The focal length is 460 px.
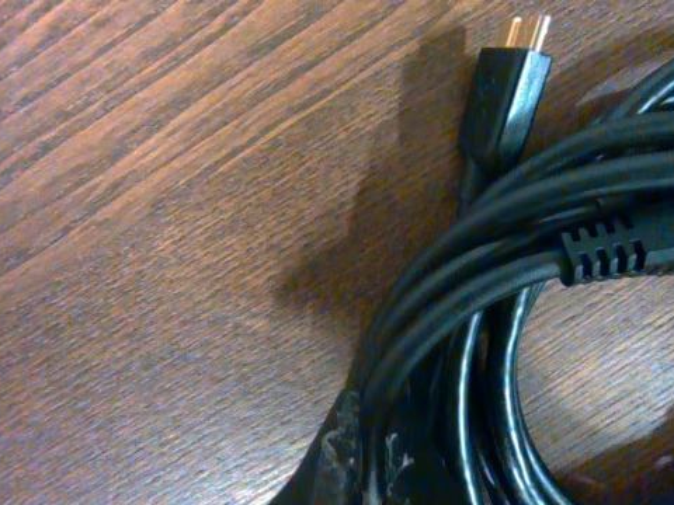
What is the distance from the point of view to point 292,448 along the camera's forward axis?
0.107 meters

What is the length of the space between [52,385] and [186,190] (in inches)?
2.12

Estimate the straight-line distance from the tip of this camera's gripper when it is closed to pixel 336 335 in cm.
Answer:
1.9

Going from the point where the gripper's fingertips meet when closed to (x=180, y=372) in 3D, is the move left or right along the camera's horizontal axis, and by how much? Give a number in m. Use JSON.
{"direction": "left", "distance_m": 0.044}

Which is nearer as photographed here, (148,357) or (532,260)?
(532,260)

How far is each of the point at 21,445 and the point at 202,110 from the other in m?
0.087

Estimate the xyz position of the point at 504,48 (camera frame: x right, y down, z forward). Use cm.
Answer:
(3.3, -4.0, 8.6)

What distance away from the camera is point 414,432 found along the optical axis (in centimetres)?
7.5

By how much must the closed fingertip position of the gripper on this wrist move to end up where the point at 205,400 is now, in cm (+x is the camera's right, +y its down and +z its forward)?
(-3.8, 0.0, 1.2)

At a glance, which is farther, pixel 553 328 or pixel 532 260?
pixel 553 328

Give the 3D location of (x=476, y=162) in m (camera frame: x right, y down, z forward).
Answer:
(0.029, -0.018, 0.091)

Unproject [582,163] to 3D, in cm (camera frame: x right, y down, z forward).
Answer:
(4.6, -1.7, 8.2)

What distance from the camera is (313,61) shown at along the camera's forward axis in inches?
3.77

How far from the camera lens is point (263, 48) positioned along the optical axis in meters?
0.096

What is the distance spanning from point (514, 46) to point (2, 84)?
0.104 meters

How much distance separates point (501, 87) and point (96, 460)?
0.121m

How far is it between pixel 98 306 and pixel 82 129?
3.8cm

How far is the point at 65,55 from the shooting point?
9.9 cm

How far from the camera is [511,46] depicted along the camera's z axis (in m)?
0.085

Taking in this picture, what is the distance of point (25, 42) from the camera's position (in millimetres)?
99

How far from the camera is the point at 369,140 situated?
0.097m

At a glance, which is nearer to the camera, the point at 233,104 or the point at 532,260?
the point at 532,260

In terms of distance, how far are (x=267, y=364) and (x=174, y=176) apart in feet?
0.150

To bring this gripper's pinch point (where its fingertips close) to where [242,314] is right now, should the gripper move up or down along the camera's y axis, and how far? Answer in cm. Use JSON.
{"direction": "up", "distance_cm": 2.0}

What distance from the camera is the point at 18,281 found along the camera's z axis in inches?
4.15
